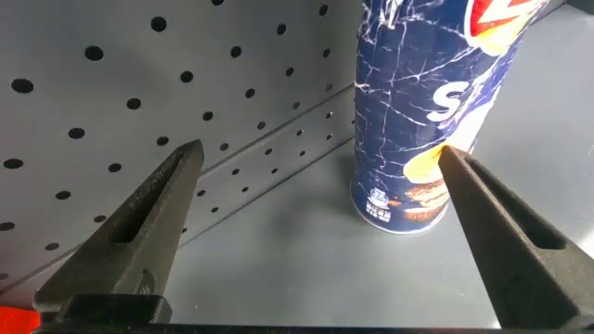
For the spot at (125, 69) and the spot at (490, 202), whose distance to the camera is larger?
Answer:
The spot at (125, 69)
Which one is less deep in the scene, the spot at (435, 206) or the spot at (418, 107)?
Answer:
The spot at (418, 107)
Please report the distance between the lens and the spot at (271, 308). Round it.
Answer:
Approx. 18 cm
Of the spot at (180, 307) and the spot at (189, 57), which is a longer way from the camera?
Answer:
The spot at (180, 307)
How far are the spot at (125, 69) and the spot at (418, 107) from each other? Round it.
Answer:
Approx. 11 cm
